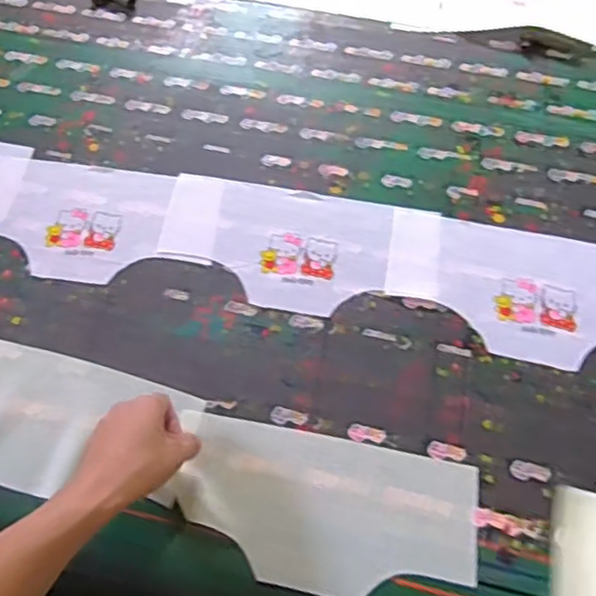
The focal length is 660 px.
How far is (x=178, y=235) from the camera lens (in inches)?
29.27

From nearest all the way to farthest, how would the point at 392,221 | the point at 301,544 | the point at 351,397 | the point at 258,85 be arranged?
the point at 301,544
the point at 351,397
the point at 392,221
the point at 258,85

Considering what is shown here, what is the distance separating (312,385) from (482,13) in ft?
1.97

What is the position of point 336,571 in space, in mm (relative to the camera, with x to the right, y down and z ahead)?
(30, 237, 615)

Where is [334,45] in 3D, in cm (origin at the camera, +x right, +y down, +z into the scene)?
(4.9, -35.1, 88.5)

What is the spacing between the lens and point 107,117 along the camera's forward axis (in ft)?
2.66

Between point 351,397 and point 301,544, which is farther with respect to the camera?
point 351,397

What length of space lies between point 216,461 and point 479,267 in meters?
0.35

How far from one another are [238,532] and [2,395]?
0.896 feet

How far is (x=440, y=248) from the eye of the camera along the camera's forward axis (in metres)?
0.76

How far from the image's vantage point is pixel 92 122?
80.5 centimetres

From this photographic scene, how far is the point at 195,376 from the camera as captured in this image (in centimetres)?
67.6

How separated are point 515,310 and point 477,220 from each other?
11.6 cm

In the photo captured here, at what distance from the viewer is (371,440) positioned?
665 mm

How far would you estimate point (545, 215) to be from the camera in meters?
0.79

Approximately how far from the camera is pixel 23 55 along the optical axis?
84.6 centimetres

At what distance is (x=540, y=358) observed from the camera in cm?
71.3

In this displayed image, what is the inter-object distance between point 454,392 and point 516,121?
37.5 centimetres

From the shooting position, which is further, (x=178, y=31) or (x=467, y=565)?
(x=178, y=31)

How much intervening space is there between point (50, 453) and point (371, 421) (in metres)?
0.32

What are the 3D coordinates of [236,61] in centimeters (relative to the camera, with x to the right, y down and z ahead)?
(-8.5, -32.5, 86.7)

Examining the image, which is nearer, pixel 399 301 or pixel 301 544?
pixel 301 544

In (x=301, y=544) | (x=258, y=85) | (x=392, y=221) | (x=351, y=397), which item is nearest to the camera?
(x=301, y=544)
